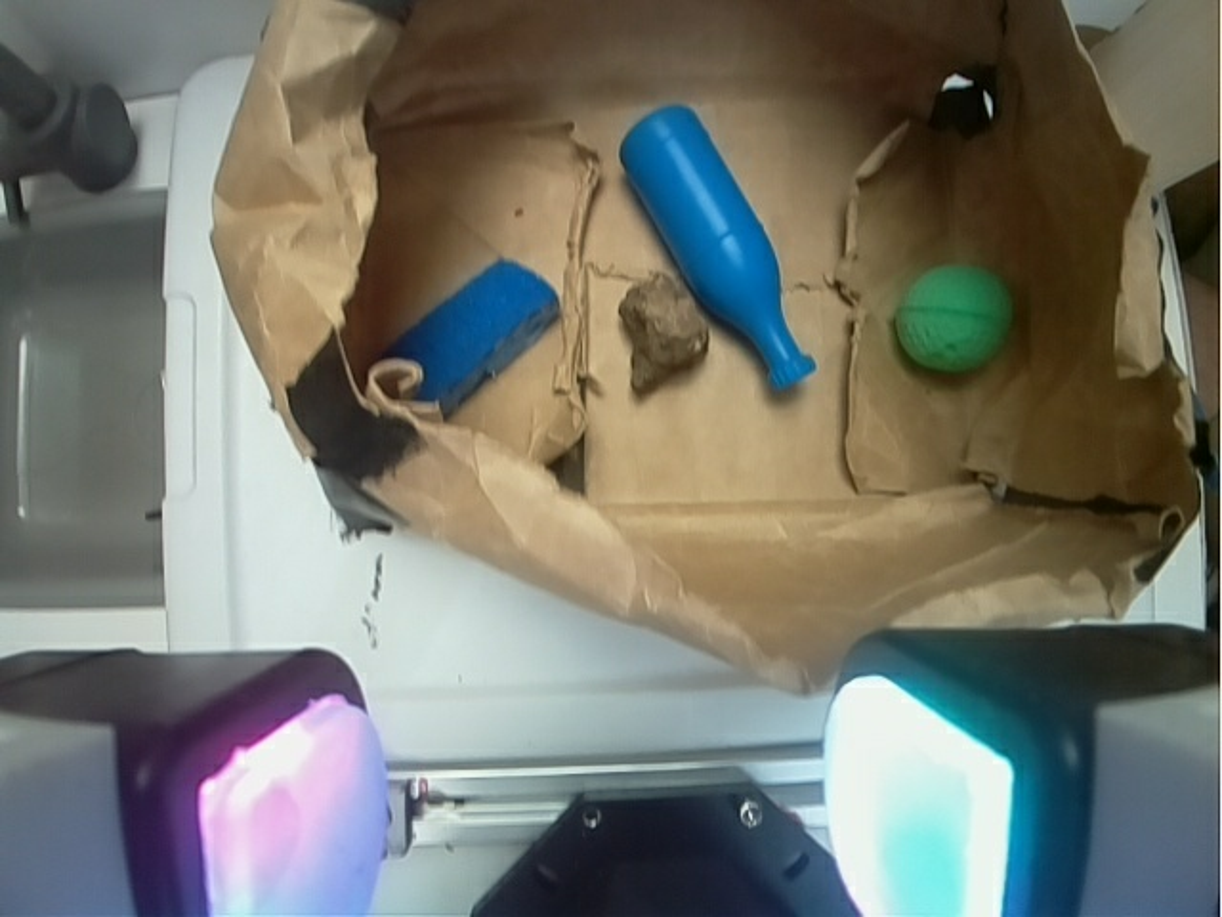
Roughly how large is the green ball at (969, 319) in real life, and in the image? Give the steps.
Actual size ≈ 3.8 cm
Endpoints: (896, 319), (1011, 319)
Size in the image = 1011 − 896 = 115 px
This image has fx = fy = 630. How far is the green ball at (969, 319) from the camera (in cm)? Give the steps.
Distance = focal length × actual size / size in the image = 630 × 3.8 / 115 = 20.8 cm
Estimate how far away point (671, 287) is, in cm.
22.2
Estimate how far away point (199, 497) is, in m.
0.245
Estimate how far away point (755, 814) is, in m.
0.230
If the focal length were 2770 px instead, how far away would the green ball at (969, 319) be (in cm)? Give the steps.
Distance = focal length × actual size / size in the image = 2770 × 3.8 / 115 = 91.5 cm
